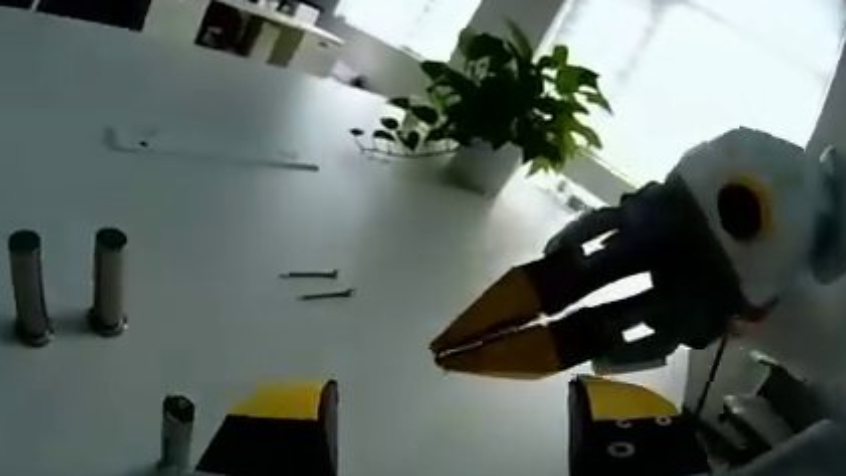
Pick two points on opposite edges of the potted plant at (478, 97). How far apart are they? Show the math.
Physical span ~ 39.4 cm
Endpoints: (422, 69), (580, 150)
Apparent span = sqrt((580 - 422)**2 + (150 - 69)**2) = 178 px
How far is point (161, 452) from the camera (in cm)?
13.2
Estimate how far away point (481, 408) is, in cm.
30.5
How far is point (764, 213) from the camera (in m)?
0.124
